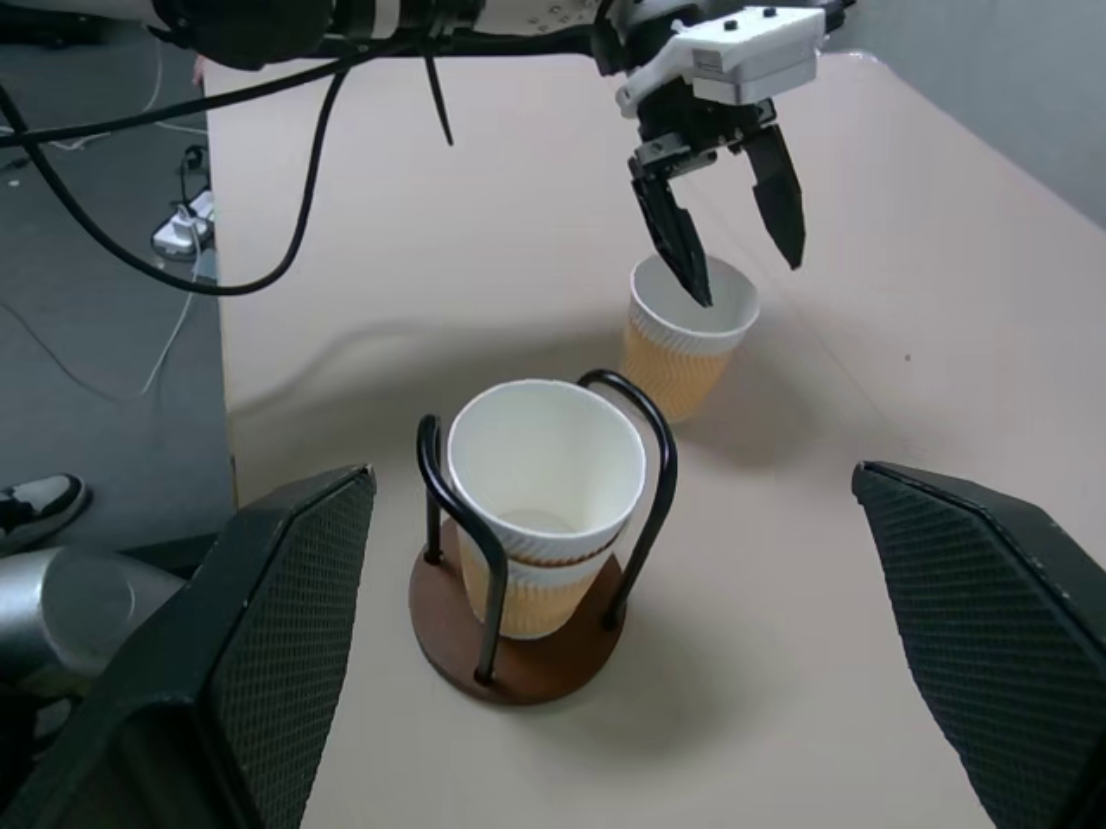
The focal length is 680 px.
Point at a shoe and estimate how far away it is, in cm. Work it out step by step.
Position in the image: (37, 508)
Edges: (33, 482), (48, 535)
Size in pixels = √((48 − 33)² + (535 − 482)²) = 55 px
True size ≈ 9.0 cm
Depth = focal length × true size / size in pixels = 680 × 9.0 / 55 = 111.3 cm
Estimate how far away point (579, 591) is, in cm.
28.1
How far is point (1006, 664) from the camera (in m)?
0.070
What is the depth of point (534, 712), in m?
0.301
